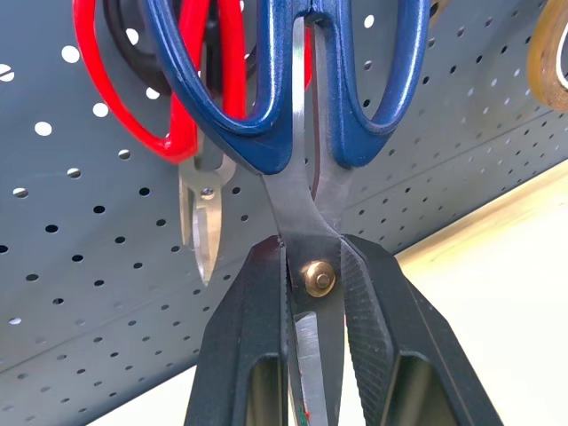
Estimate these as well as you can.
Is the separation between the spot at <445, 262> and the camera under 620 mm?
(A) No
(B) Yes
(B)

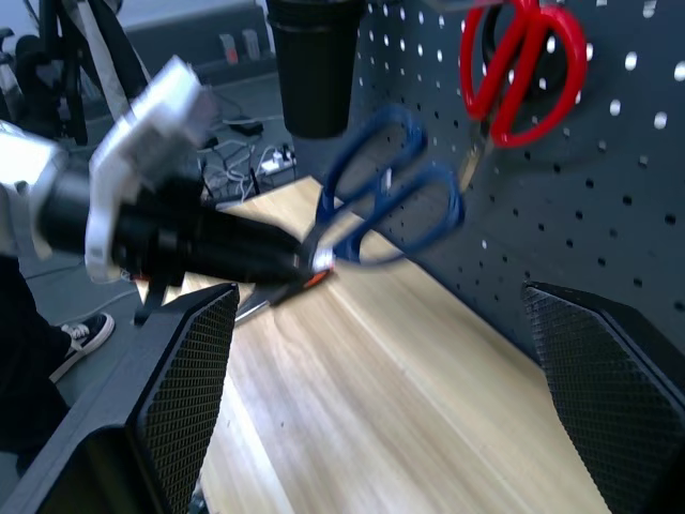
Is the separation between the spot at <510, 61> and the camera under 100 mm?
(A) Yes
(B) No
(B)

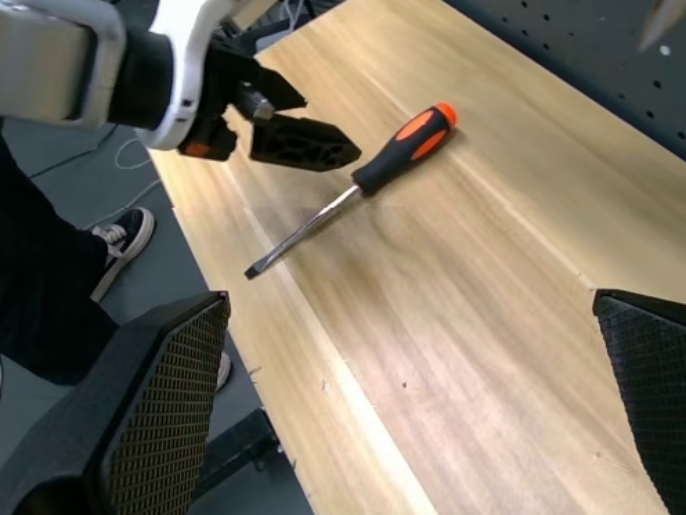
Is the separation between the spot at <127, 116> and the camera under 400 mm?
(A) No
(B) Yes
(B)

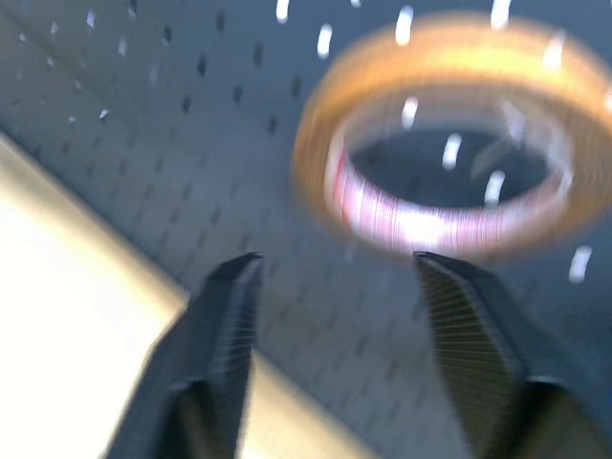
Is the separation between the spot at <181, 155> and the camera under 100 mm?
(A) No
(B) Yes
(A)

